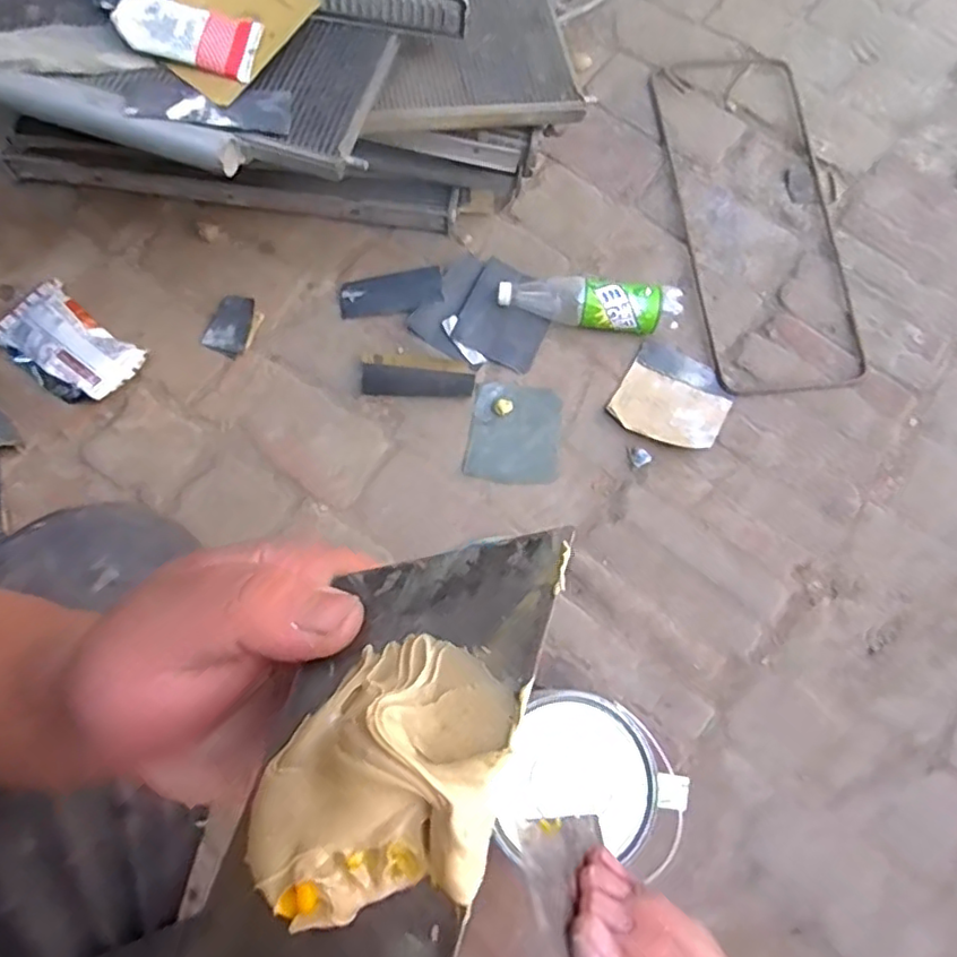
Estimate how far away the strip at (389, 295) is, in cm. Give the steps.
Edge pixels: (338, 303), (442, 284)
Physical span ≈ 13.9 cm
Apparent span = √((442 - 338)² + (303 - 284)²) = 106 px
Focal length ≈ 680 px
Distance = focal length × physical span / apparent span = 680 × 13.9 / 106 = 89.2 cm
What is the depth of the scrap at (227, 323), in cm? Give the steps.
Edge pixels: (244, 296), (219, 353)
Physical span ≈ 8.0 cm
Apparent span = √((244 - 219)² + (353 - 296)²) = 62 px
Distance = focal length × physical span / apparent span = 680 × 8.0 / 62 = 87.7 cm
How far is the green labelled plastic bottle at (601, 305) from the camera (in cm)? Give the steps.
Edge pixels: (496, 292), (683, 312)
Physical span ≈ 24.4 cm
Apparent span = √((683 - 496)² + (312 - 292)²) = 188 px
Distance = focal length × physical span / apparent span = 680 × 24.4 / 188 = 88.3 cm
